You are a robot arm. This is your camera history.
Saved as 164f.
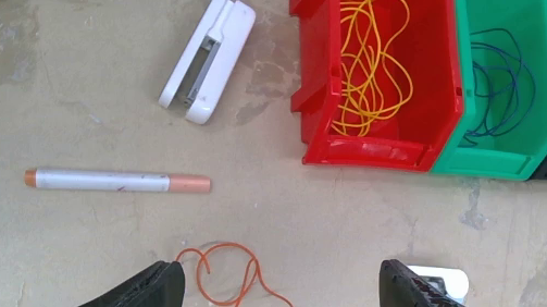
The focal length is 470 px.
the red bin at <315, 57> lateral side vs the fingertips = Right.
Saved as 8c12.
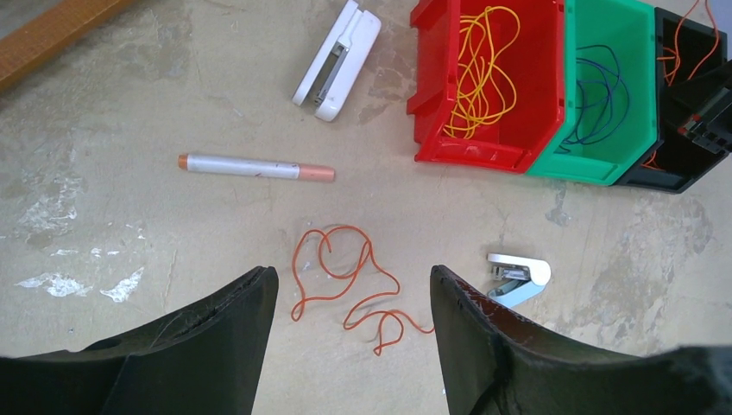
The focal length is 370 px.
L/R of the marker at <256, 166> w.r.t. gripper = Left.
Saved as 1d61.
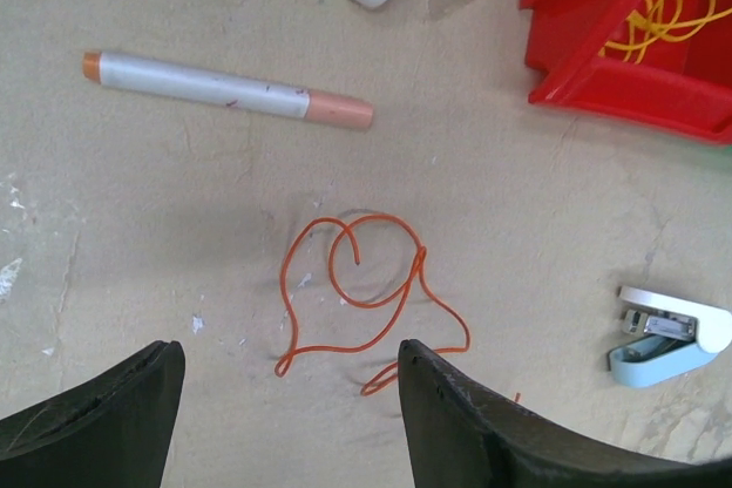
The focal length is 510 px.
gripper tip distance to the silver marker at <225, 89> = 122 millimetres.
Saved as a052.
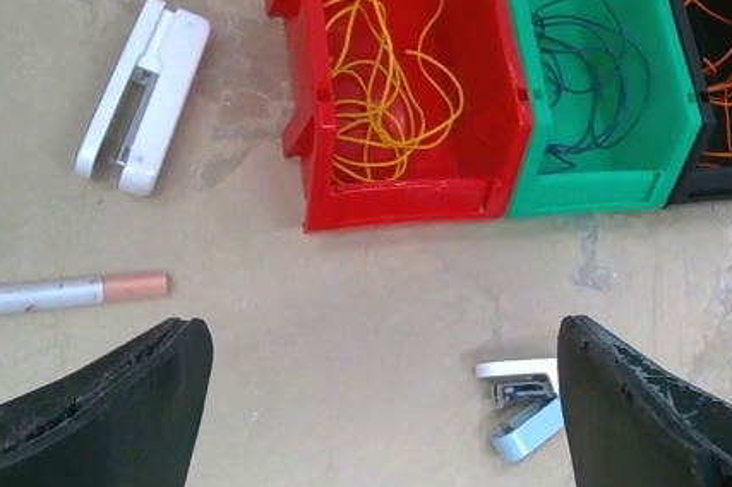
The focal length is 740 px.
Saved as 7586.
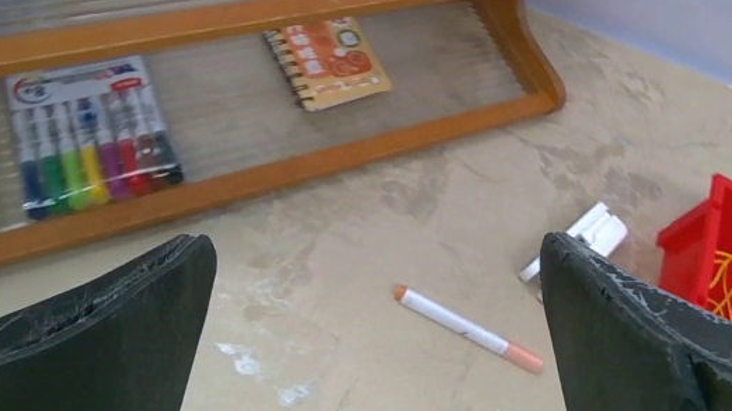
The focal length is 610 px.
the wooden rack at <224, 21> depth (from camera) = 352 millimetres.
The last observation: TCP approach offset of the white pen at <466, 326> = 122 millimetres.
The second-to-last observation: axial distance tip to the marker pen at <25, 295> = 121 millimetres.
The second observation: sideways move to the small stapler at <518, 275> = Right 156 millimetres.
